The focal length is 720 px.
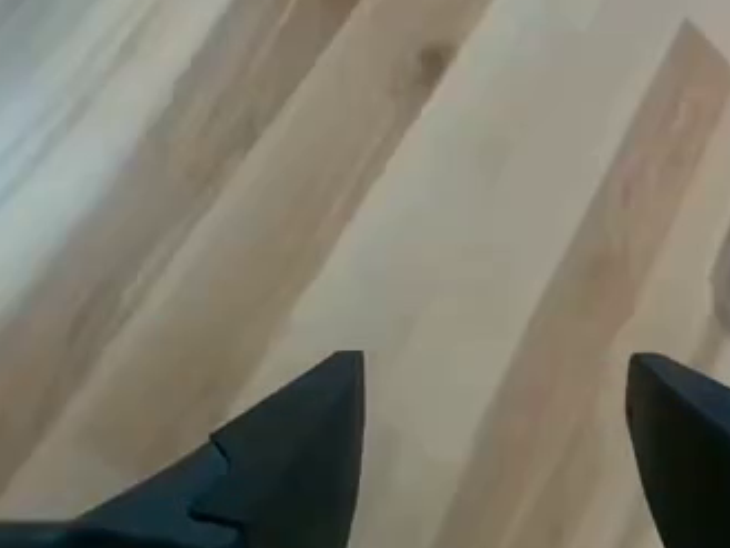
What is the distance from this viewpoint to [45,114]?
0.231m

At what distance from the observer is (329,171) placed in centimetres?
26.7

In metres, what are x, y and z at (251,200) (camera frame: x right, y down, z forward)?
(-0.039, -0.026, 0.255)

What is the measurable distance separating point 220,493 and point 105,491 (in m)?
0.188

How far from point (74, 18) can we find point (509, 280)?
185 mm

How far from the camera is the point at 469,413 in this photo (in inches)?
11.27

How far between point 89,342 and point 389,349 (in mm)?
104

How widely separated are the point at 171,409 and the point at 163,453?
14 mm

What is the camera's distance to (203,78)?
250 millimetres

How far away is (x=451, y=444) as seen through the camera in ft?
0.927

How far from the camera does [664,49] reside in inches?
13.25

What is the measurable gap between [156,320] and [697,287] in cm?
25.1

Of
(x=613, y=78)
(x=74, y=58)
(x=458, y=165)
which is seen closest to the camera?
(x=74, y=58)

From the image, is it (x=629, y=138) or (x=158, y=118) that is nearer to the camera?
(x=158, y=118)

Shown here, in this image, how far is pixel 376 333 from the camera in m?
0.272

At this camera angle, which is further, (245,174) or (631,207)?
(631,207)

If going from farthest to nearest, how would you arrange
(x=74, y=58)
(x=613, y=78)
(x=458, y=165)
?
(x=613, y=78) > (x=458, y=165) > (x=74, y=58)

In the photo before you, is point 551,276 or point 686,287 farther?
point 686,287

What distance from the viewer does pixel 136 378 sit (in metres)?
0.239

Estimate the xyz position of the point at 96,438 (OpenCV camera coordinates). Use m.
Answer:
(-0.083, 0.051, 0.233)

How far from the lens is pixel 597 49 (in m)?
0.320

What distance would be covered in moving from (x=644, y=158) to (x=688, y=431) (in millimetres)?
276

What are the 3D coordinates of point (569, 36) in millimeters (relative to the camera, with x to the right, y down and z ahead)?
(92, -107, 314)
